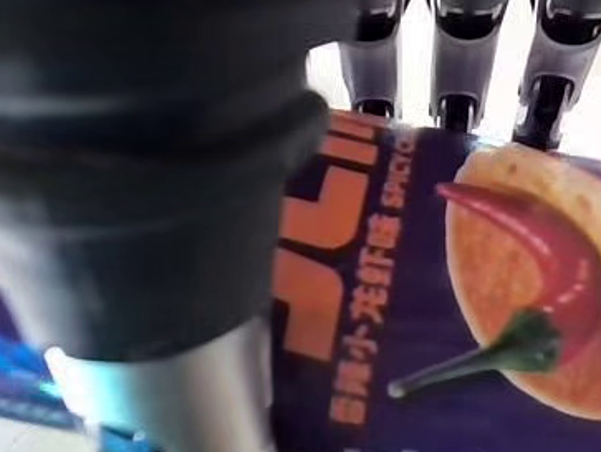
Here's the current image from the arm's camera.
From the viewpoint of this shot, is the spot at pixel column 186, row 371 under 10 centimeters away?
yes
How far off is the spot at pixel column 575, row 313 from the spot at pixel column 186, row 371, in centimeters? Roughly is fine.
7 centimeters
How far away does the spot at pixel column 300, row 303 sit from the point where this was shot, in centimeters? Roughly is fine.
9 centimeters
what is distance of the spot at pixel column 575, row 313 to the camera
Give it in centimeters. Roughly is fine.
8 centimeters
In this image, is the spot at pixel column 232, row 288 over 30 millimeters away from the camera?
yes
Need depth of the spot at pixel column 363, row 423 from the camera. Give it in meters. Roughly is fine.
0.09 meters
